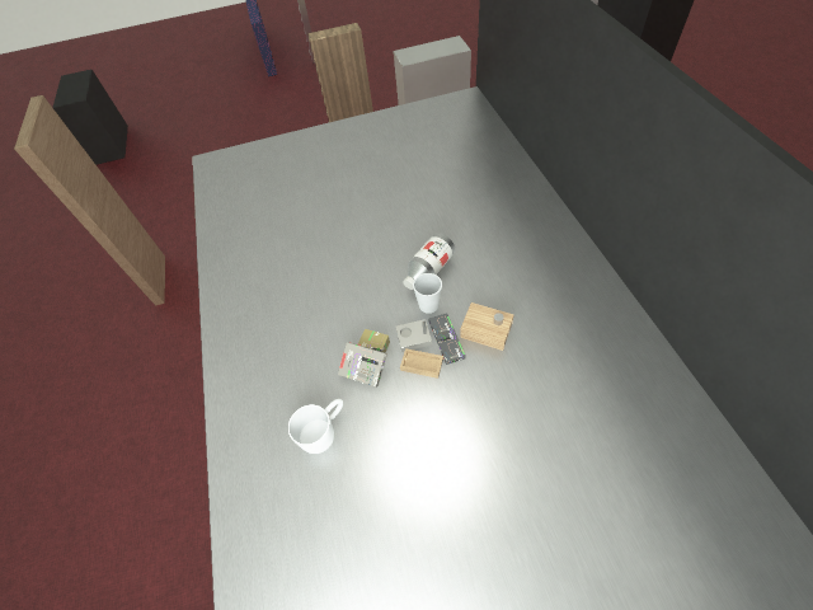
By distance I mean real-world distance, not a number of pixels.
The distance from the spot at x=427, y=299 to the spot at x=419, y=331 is 73 millimeters.
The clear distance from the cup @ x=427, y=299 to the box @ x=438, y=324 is 20 millimeters.
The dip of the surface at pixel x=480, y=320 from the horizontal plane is 0 degrees.
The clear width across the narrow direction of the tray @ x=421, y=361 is 36 millimeters.
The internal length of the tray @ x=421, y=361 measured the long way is 73 millimeters.
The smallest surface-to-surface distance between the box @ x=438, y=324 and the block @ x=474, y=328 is 9 millimeters.
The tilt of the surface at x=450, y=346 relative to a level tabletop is 0 degrees.
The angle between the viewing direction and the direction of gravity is 35 degrees.
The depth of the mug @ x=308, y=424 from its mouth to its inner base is 62 millimeters.
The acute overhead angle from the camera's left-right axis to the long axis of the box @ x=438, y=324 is 73 degrees.
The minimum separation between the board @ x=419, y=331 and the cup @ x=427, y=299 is 27 millimeters.
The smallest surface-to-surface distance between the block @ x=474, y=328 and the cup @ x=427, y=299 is 70 millimeters.
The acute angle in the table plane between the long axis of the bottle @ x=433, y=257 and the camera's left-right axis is 54 degrees.
